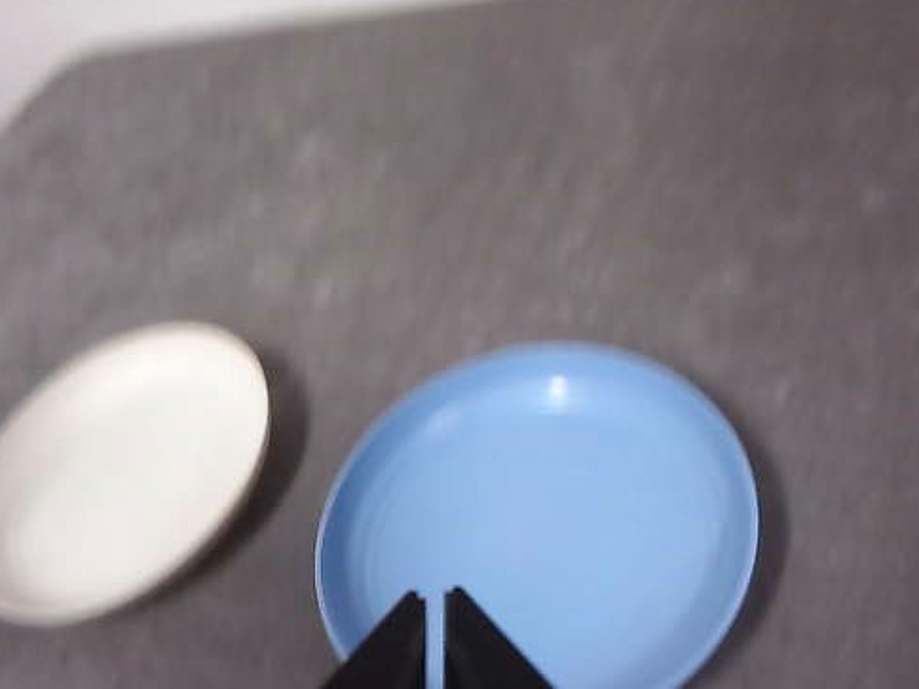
- If the hand sits mid-frame, which side of it, right or left, has less room to spare because of the white plate seen at x=114, y=473?
= left
- To bring the white plate seen at x=114, y=473 to the middle of the view, should the image content be dragged right or left?
= right
